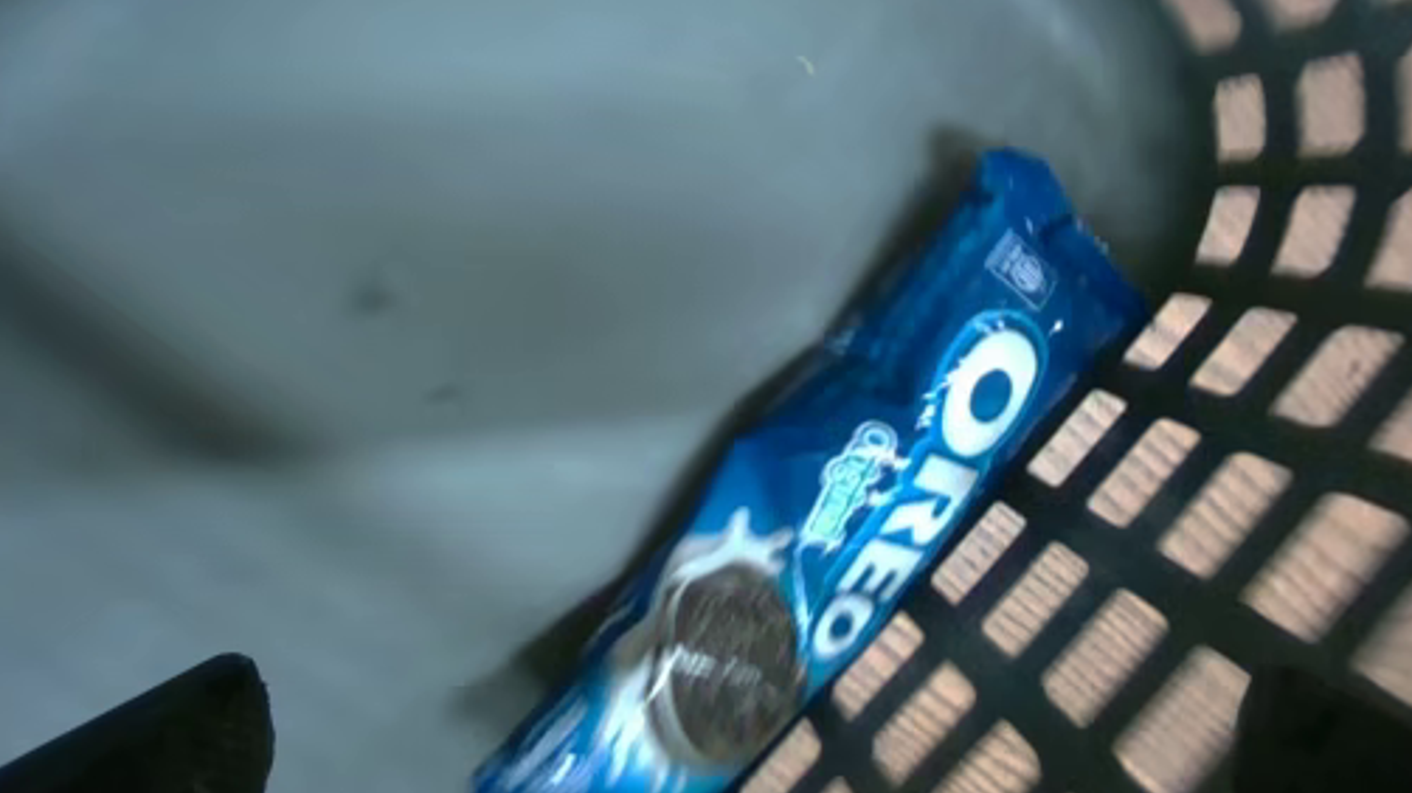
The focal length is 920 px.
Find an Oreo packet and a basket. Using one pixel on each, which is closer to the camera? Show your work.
Oreo packet: pixel (850, 479), depth ≈ 21.1 cm
Basket: pixel (1382, 310), depth ≈ 18.3 cm
Depths: 18.3 < 21.1
Closer to the camera: basket
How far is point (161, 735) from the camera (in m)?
0.08
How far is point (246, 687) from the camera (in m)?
0.09
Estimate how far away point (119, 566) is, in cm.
21.2
